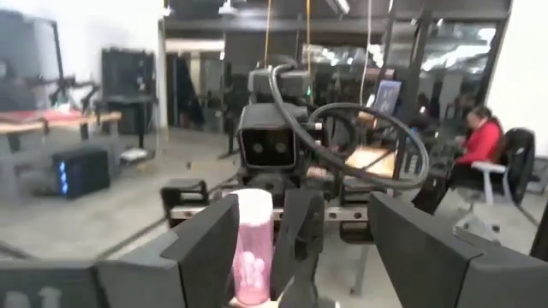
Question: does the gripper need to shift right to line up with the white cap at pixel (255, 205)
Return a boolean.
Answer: false

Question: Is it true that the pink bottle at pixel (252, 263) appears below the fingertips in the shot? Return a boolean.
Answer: true

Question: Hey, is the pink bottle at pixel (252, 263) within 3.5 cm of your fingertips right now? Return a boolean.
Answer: false

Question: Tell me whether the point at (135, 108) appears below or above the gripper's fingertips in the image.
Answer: above

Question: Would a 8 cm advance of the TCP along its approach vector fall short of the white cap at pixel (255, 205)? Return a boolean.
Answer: false

